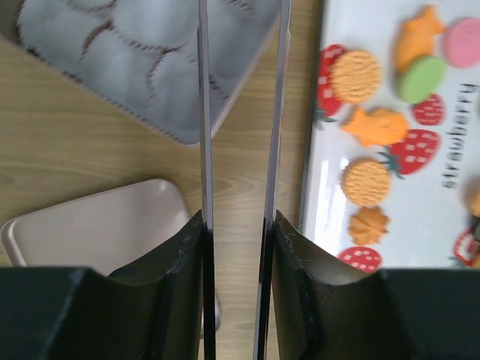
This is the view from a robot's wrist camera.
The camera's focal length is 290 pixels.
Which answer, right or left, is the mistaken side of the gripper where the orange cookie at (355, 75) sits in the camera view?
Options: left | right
left

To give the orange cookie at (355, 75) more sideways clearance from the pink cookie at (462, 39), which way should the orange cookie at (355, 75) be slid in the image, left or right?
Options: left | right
left

